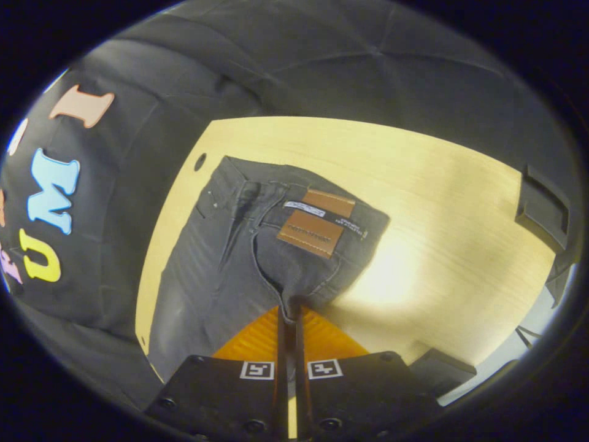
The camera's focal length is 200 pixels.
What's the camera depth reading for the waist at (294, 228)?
~17.5 centimetres
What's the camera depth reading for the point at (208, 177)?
~38.5 centimetres
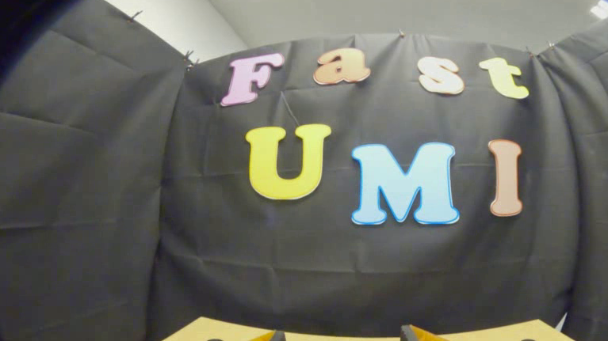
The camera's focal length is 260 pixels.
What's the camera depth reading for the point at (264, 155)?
~86.0 centimetres
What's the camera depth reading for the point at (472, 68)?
~76.2 centimetres
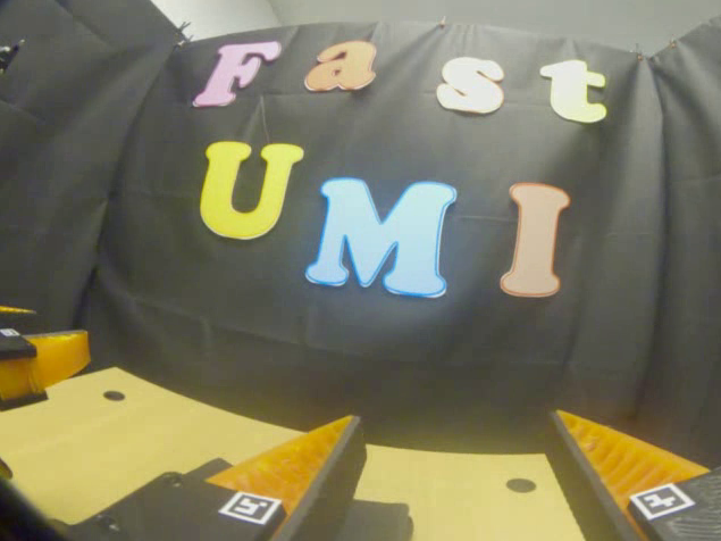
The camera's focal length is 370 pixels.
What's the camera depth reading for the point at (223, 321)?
~93.8 centimetres
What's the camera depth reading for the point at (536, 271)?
~78.3 centimetres
